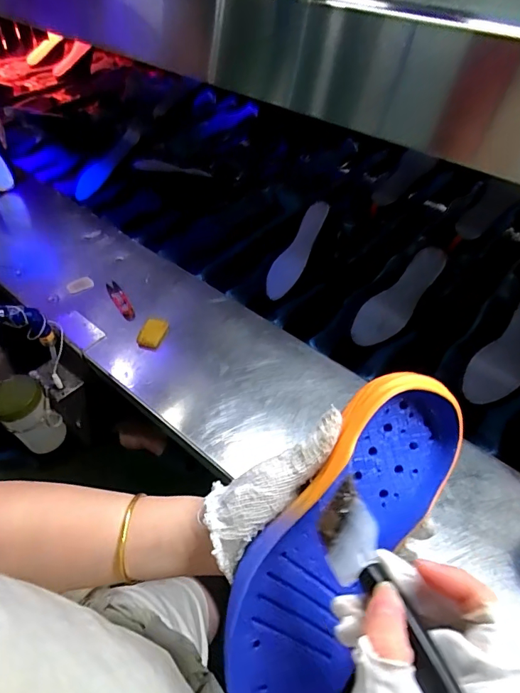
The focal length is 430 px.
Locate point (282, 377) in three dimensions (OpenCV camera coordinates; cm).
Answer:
(3.3, 4.6, 63.7)

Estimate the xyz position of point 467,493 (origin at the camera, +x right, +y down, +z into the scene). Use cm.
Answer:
(25.1, 17.8, 52.0)

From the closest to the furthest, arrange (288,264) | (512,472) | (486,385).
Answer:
(512,472) → (486,385) → (288,264)

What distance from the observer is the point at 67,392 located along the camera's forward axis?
0.688 meters

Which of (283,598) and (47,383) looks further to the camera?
(47,383)

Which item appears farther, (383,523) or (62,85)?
(62,85)

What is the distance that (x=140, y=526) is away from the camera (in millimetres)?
313

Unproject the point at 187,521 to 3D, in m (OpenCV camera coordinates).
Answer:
(-0.052, 0.126, 0.310)

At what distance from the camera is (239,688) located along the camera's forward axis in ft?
0.883

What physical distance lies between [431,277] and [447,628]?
2.100 ft

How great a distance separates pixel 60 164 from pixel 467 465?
3.747 feet

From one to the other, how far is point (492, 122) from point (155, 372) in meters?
0.715

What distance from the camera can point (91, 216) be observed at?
2.970 feet

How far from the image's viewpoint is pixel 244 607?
277 millimetres

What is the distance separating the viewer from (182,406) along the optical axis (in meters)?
0.610

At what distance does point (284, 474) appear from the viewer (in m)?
0.293

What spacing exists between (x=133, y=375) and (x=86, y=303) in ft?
0.591

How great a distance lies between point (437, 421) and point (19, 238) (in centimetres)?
86.9

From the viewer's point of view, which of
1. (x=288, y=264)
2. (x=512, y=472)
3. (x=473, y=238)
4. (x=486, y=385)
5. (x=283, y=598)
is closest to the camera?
(x=283, y=598)

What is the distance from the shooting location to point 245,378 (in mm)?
628

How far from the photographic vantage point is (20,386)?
26.17 inches

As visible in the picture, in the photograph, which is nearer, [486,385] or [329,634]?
[329,634]

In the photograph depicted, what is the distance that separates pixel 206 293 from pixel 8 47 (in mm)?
1565
